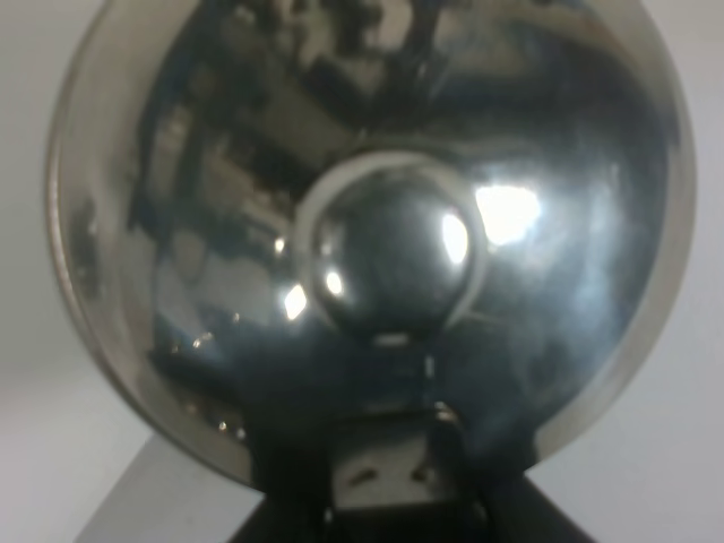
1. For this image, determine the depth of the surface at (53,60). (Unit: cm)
Close to 19.3 cm.
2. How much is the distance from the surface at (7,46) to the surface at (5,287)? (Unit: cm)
8.9 cm
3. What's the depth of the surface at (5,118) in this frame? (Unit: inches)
I'd say 7.6 in.
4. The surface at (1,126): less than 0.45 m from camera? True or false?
True.
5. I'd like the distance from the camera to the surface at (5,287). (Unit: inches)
9.2 in from the camera.
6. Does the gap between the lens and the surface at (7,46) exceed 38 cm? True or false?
False.
